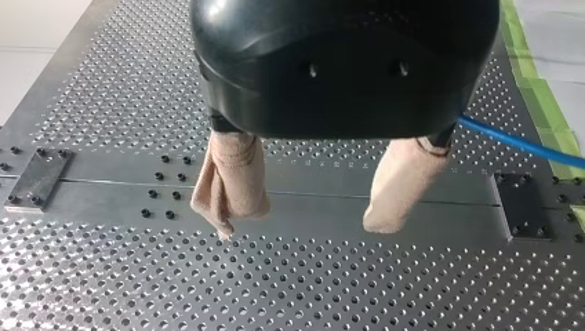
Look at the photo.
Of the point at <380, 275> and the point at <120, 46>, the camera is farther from the point at <120, 46>.
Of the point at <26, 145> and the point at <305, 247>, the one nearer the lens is the point at <305, 247>.
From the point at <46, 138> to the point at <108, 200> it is 6.3 inches.
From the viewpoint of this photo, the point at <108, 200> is 21.2 inches away.
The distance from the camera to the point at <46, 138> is 23.8 inches.
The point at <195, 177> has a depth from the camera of 22.2 inches.
